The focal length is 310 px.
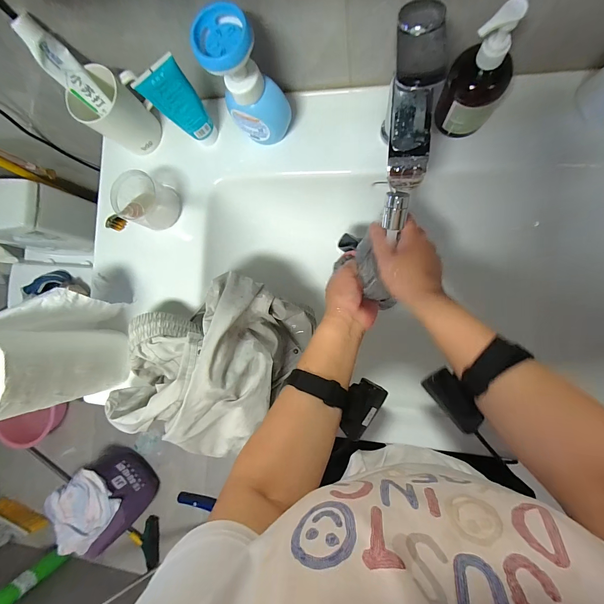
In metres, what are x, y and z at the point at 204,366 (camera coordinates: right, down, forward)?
(-0.120, 0.080, 0.376)

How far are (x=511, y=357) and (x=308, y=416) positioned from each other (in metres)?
0.207

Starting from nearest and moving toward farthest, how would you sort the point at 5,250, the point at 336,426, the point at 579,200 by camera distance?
the point at 336,426, the point at 579,200, the point at 5,250

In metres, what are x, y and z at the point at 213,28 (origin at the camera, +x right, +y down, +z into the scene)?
(-0.096, -0.295, 0.330)

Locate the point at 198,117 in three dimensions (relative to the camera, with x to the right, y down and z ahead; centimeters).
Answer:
(-14.9, -26.7, 44.3)

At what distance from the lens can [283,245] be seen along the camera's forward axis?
57.2 cm

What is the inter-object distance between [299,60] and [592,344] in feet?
1.849

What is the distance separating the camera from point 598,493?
8.60 inches

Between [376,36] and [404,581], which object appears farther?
[376,36]

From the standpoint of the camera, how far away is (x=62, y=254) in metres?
1.093

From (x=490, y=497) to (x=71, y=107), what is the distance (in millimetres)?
648

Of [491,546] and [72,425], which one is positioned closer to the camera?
[491,546]

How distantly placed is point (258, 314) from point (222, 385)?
129 mm

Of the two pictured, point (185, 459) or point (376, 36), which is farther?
point (185, 459)

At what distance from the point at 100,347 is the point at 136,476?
47.14 inches

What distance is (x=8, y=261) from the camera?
1.146m

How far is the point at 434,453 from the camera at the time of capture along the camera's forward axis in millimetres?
398

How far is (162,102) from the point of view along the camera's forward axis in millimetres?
403

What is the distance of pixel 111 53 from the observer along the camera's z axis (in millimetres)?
434

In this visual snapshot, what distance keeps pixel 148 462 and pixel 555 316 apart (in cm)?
160.7

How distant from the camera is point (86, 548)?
47.86 inches

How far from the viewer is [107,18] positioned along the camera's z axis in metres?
0.408

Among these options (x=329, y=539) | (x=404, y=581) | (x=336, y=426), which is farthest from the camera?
(x=336, y=426)
